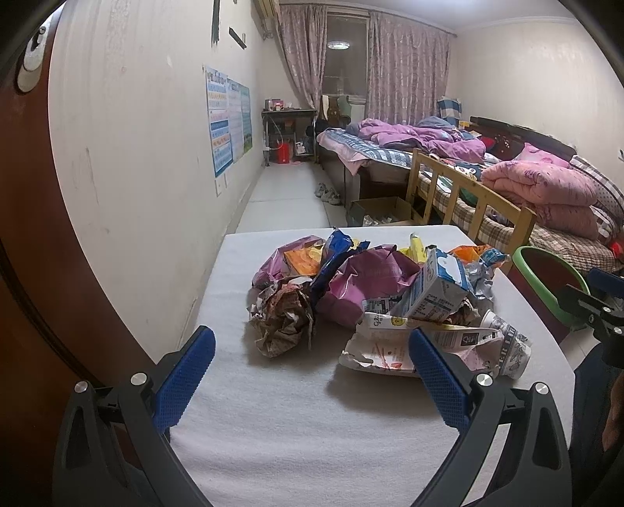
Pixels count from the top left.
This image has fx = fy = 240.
1. Any idea how far the point at (x=444, y=181) is from the point at (x=238, y=91) (inches)?
60.6 inches
2. Guess how far the point at (x=259, y=376) is from the lens. I need it in inches.
9.2 inches
3. Does the point at (x=444, y=181) or the point at (x=122, y=244) sit farther from the camera?
the point at (x=444, y=181)
4. How far is the point at (x=258, y=258) from where the picture was taken (inches)?
16.2 inches
5. Check whether the distance from the camera to the point at (x=373, y=106) is below 49 inches. Yes or no?
no
6. From the camera's point of view, is the point at (x=404, y=147) or the point at (x=238, y=91) farther away?
the point at (x=238, y=91)
7. Give an estimate of the distance between the point at (x=404, y=147) and the point at (x=373, y=106). I need it in inches.
87.9 inches
